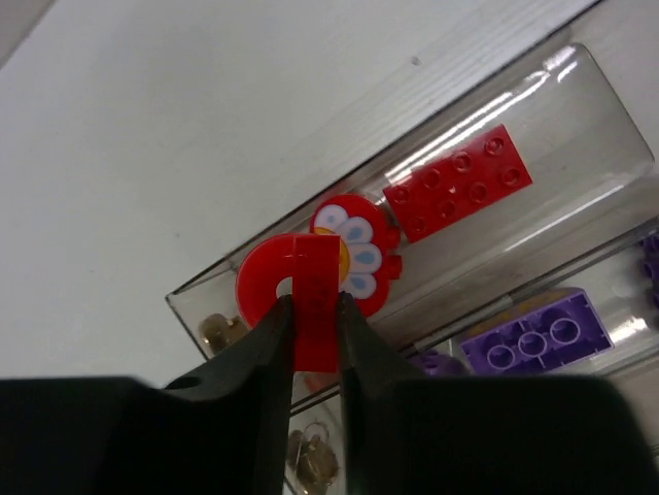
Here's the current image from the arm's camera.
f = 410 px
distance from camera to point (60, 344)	301 millimetres
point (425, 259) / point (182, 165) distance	157 millimetres
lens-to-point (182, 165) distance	251 millimetres
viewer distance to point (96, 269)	281 millimetres
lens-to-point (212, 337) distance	216 millimetres
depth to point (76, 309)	291 millimetres
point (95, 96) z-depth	257 millimetres
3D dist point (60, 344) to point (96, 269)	72 millimetres
